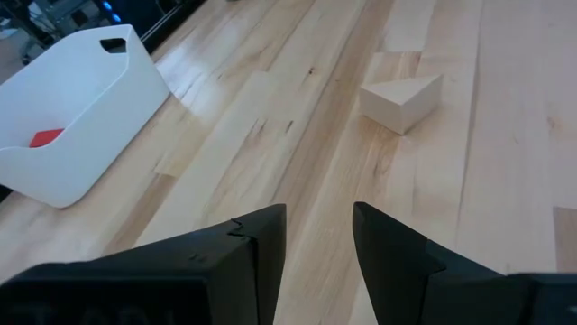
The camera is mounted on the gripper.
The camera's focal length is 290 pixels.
Suppose a robot must pull the white bin seen at (68,91), not push it, so it ends up further off-centre in the image. Which side of the white bin seen at (68,91) should the gripper hold, left or right?
Left
To put the small pale wood block seen at (399,100) dead centre, is aiming the camera a bit more to the right the correct fix?
Yes
